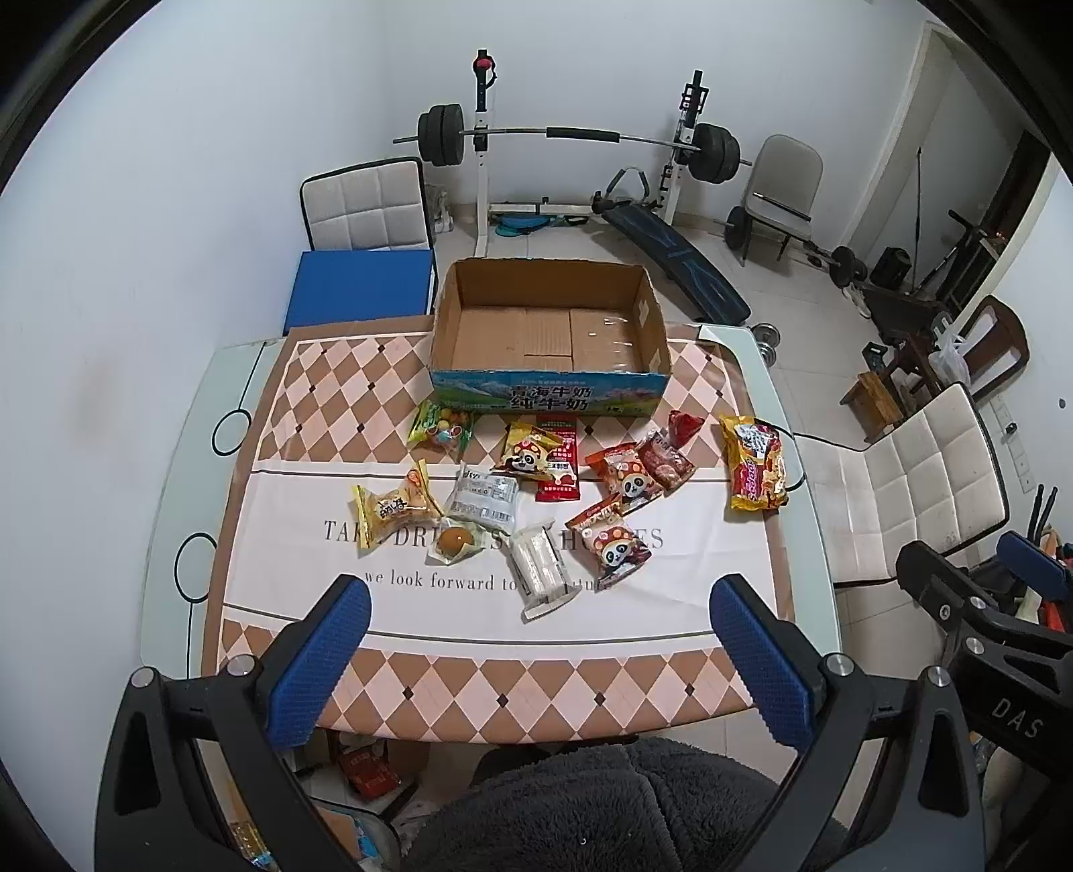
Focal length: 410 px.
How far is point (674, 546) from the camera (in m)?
0.533
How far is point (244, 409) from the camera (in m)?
0.620
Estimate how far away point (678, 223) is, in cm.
218.1
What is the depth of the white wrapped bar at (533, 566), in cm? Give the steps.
True size ≈ 11.0 cm
Edges: (517, 530), (554, 609)
Apparent size = sqrt((554 - 517)^2 + (609 - 530)^2) = 87 px
Distance from the camera = focal length * true size / apparent size = 410 * 11.0 / 87 = 51.8 cm
